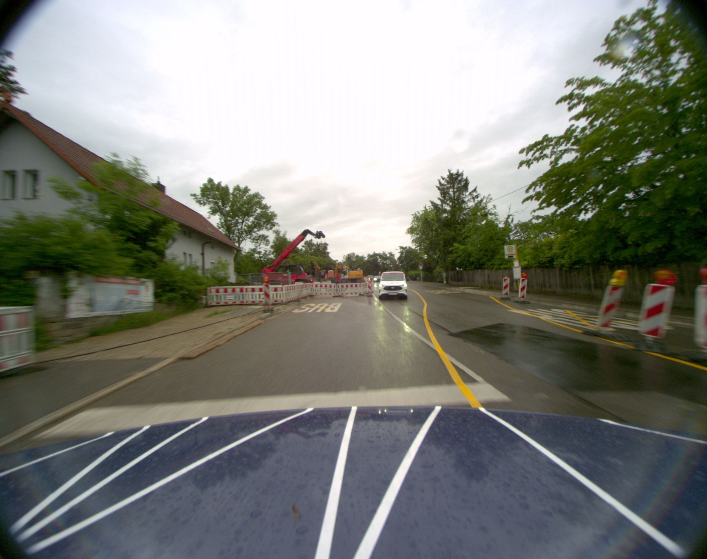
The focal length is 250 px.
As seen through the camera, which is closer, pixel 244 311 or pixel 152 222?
pixel 152 222

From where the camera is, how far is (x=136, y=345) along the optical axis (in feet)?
21.0

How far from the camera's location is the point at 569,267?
43.1 ft

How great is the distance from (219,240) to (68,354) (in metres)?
14.5

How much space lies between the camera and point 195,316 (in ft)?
36.4

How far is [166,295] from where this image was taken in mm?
10160

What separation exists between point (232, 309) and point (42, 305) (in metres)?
7.20

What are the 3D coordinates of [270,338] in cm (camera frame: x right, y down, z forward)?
(-247, 164, 726)

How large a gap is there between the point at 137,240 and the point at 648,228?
61.0 feet

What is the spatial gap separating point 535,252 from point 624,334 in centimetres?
982

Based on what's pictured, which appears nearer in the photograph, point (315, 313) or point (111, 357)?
point (111, 357)

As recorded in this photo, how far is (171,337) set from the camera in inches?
281

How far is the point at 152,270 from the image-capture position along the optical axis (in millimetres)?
9698

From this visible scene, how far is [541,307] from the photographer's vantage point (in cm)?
1212

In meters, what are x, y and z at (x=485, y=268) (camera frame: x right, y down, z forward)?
(11.88, -1.25, 22.49)

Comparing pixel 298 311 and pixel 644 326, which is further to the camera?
pixel 298 311

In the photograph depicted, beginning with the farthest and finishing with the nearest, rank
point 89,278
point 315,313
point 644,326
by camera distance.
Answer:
point 315,313, point 89,278, point 644,326

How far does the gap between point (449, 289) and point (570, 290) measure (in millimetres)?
10438

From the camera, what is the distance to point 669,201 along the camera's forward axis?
755cm

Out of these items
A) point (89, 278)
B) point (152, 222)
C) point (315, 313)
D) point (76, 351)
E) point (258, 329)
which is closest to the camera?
point (76, 351)

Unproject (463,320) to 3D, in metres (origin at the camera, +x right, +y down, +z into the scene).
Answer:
(4.14, 1.45, 9.44)

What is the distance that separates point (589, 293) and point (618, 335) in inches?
282

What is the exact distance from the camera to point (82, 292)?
21.5 ft
